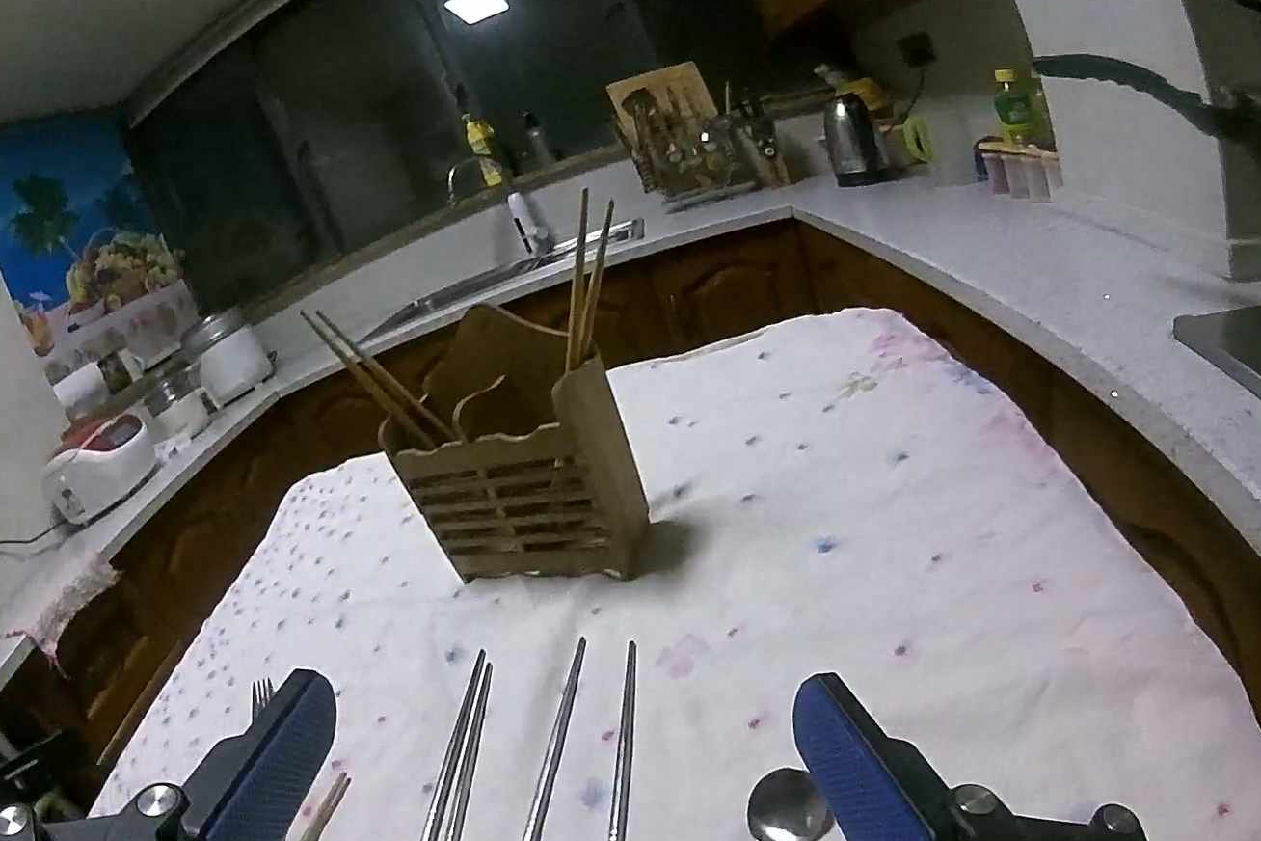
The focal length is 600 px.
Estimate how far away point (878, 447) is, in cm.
39.2
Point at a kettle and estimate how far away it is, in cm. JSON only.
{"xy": [855, 149], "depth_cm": 104.7}
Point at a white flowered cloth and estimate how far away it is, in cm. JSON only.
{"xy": [855, 510], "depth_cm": 35.0}
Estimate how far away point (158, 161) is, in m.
1.792
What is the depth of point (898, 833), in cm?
6.5
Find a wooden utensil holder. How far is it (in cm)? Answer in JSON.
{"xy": [539, 493], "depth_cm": 37.6}
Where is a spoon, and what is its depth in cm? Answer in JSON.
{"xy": [786, 810], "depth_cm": 20.5}
